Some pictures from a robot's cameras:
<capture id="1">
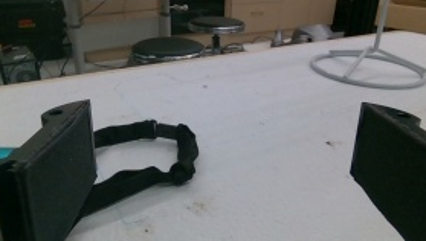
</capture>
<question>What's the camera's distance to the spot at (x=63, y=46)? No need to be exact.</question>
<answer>Estimated at 8 feet.</answer>
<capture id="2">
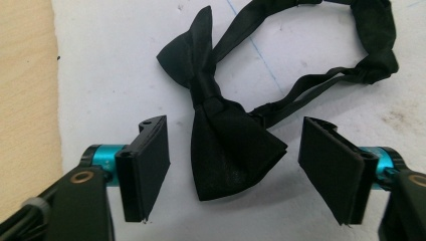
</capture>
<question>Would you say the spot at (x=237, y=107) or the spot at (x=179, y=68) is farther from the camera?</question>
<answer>The spot at (x=179, y=68) is further away.</answer>
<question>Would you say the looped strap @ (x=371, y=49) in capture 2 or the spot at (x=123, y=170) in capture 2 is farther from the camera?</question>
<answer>The looped strap @ (x=371, y=49) in capture 2 is farther.</answer>
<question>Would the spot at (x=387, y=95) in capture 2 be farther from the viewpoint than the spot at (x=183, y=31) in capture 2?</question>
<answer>no</answer>
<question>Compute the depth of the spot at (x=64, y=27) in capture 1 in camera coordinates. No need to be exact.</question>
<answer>8 feet or so.</answer>
